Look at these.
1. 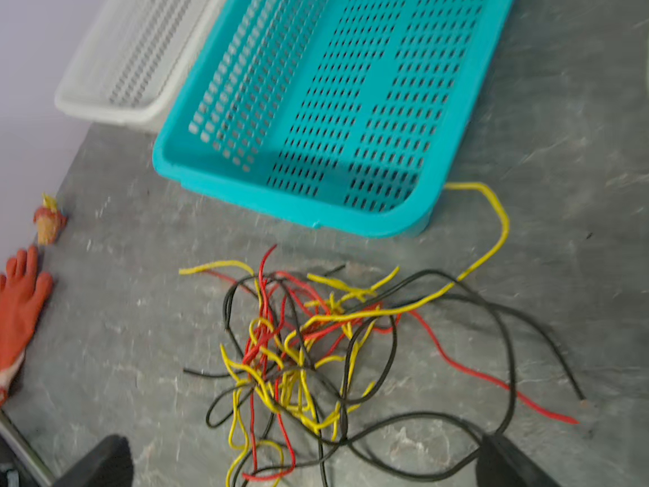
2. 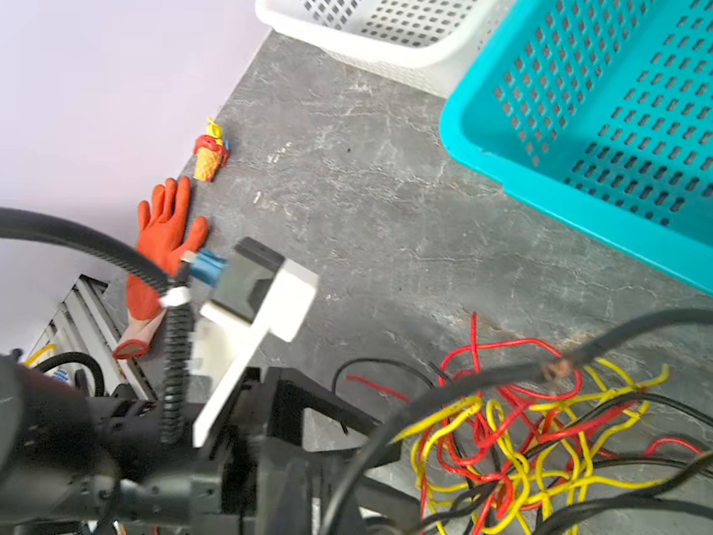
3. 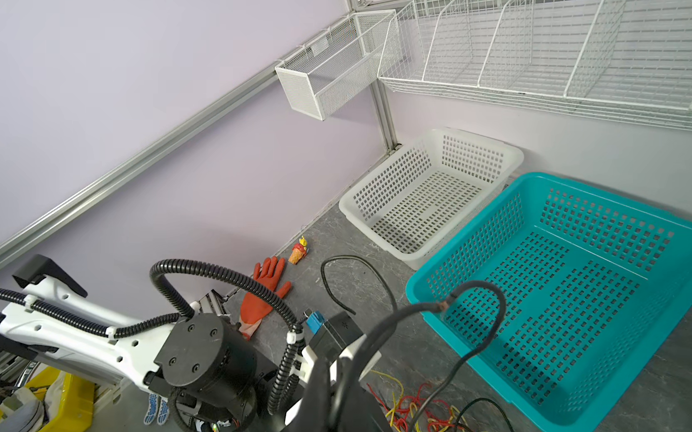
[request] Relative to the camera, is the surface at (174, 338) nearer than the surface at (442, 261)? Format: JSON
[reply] {"result": true}
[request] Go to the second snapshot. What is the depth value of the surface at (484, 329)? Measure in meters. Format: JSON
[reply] {"result_m": 0.325}
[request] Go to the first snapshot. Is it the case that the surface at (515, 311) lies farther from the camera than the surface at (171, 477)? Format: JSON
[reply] {"result": false}
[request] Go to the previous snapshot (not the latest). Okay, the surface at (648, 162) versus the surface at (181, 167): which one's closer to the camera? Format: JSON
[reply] {"result": "surface at (648, 162)"}
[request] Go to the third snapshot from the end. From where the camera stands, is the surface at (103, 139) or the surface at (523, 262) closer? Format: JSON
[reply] {"result": "surface at (523, 262)"}
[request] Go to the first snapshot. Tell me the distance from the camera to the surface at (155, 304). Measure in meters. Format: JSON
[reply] {"result_m": 0.422}
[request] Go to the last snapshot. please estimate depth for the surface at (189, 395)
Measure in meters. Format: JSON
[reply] {"result_m": 0.270}
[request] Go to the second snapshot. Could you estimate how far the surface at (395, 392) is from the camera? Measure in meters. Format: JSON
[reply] {"result_m": 0.339}
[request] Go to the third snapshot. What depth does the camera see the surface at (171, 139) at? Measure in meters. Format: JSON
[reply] {"result_m": 0.572}
